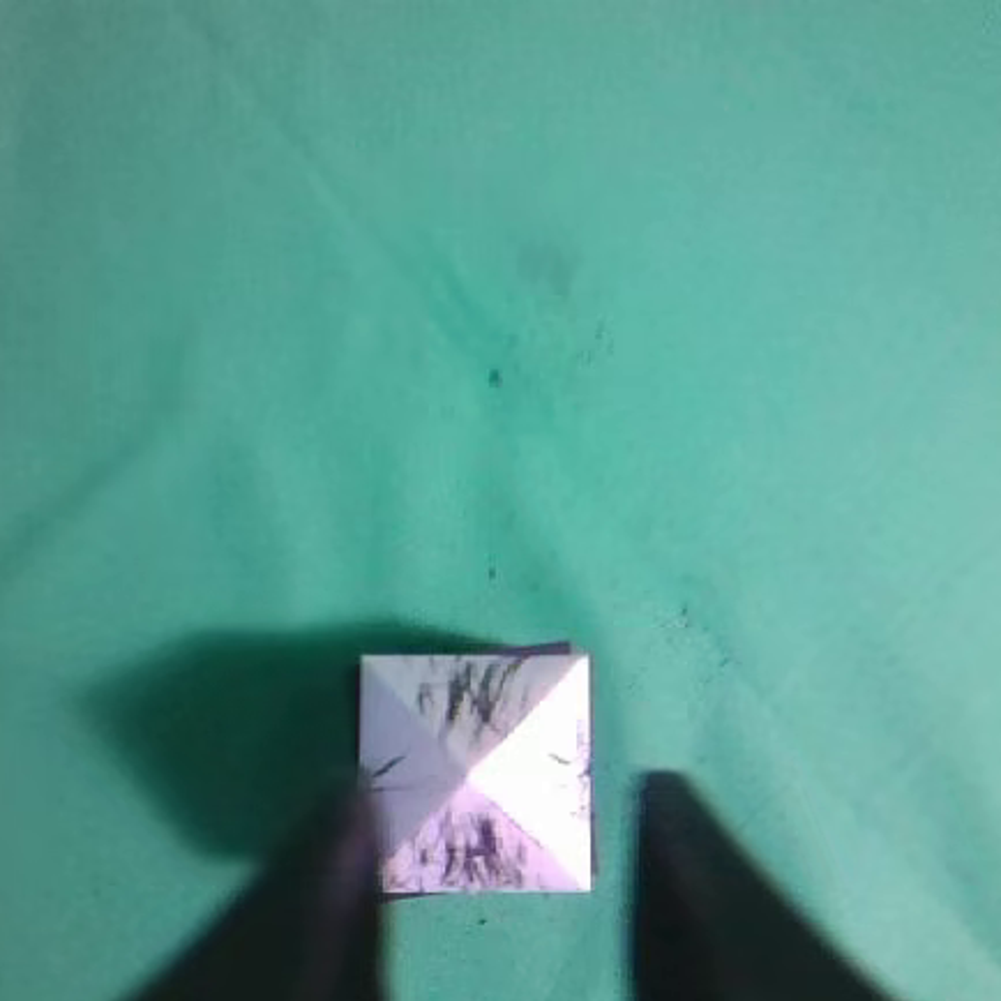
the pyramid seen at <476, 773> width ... 2 inches
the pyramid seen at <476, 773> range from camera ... 11 inches
